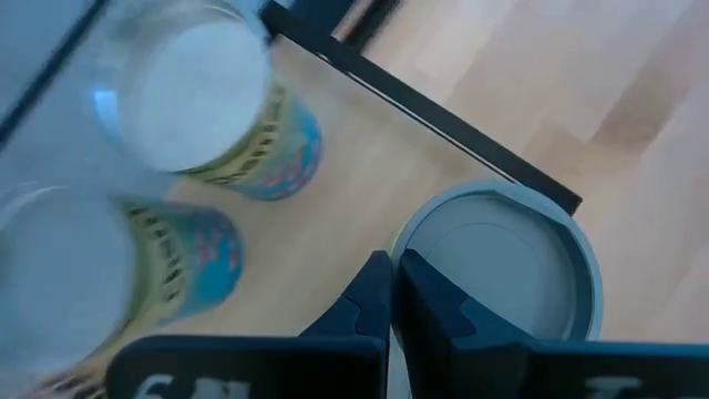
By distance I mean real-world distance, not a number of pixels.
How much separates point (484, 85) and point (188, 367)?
0.388 meters

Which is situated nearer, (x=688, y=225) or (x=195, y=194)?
(x=195, y=194)

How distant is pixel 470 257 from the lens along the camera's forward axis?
11.3cm

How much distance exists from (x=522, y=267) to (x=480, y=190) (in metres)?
0.029

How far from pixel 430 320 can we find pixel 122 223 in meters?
0.121

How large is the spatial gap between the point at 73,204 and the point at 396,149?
0.528ft

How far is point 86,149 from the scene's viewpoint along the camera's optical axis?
38.1cm

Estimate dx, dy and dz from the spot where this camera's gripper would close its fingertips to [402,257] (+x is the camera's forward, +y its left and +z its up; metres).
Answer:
(-0.012, -0.002, 0.004)

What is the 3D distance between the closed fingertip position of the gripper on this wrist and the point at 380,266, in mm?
19

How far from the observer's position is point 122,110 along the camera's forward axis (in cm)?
13.6

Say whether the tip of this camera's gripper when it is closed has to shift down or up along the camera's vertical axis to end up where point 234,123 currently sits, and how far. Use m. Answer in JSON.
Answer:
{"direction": "up", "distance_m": 0.048}

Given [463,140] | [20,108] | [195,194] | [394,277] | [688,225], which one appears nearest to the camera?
[394,277]

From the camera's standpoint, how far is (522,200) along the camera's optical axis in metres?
0.110

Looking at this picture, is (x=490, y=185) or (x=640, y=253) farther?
(x=640, y=253)

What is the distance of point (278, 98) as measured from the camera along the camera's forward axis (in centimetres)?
14.5

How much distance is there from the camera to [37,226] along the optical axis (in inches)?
5.34

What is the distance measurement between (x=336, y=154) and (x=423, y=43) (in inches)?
8.75

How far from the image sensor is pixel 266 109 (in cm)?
13.6

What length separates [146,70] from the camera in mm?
138

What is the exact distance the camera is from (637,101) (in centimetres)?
35.3

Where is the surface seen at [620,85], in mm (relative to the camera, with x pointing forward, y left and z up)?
(356, -264, 118)

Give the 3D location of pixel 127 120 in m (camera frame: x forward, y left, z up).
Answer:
(0.135, 0.088, 0.032)

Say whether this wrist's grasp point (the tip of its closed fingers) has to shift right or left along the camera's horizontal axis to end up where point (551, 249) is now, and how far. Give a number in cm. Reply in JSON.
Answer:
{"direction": "right", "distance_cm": 5.1}

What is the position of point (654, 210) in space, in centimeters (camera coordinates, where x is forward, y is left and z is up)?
(34.2, -28.6, -0.6)

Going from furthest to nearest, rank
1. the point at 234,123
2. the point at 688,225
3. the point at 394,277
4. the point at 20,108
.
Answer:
the point at 20,108 → the point at 688,225 → the point at 234,123 → the point at 394,277

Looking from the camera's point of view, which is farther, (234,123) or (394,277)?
(234,123)

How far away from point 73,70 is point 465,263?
0.483m
